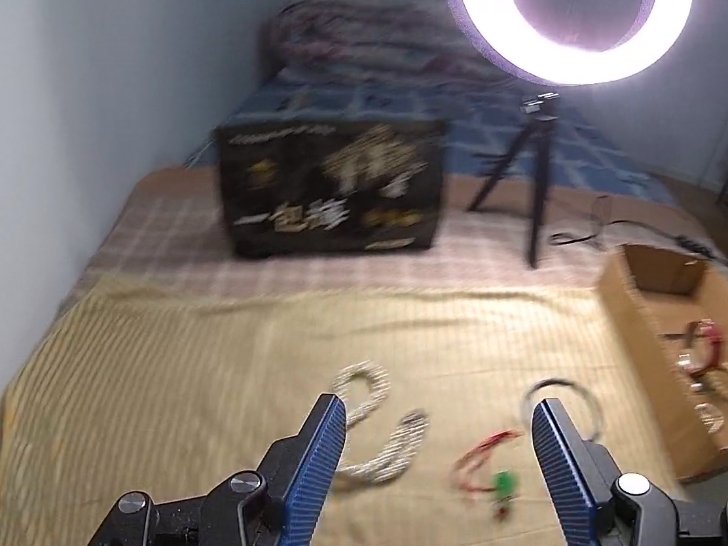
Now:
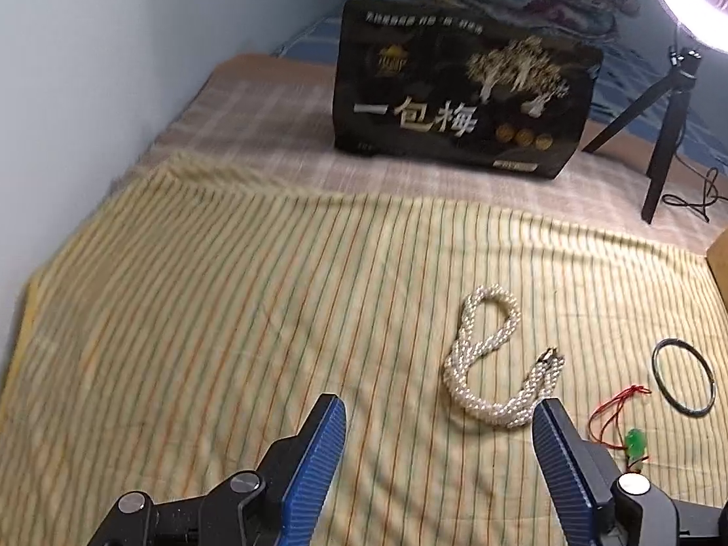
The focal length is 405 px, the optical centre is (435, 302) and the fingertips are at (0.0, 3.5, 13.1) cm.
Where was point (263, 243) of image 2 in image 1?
[175, 350]
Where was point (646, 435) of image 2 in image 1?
[516, 475]
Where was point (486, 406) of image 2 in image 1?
[351, 468]
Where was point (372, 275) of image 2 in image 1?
[259, 367]
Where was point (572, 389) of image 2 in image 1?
[437, 442]
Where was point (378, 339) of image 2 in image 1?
[265, 419]
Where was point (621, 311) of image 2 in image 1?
[492, 363]
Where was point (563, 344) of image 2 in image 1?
[429, 404]
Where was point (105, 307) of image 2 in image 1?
[64, 412]
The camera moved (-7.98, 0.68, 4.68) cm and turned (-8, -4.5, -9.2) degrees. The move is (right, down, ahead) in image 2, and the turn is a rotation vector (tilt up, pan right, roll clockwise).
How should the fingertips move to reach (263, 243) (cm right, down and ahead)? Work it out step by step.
In image 1: (175, 350)
Lens distortion: too large to triangulate
Depth by eye ≈ 26.6 cm
Right of the camera ≈ -12.2 cm
Down from the camera ≈ -4.1 cm
Offset = (right, down, depth) - fingertips = (-12.2, -4.1, 26.6) - (0.0, 3.5, 13.1) = (-12.2, -7.6, 13.5) cm
Between the fingers? no
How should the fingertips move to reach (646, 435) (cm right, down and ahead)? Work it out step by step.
In image 1: (516, 475)
Lens distortion: too large to triangulate
Depth by eye ≈ 24.1 cm
Right of the camera ≈ 14.6 cm
Down from the camera ≈ 9.2 cm
Offset = (right, down, depth) - fingertips = (14.6, 9.2, 24.1) - (0.0, 3.5, 13.1) = (14.6, 5.7, 11.0) cm
Between the fingers? no
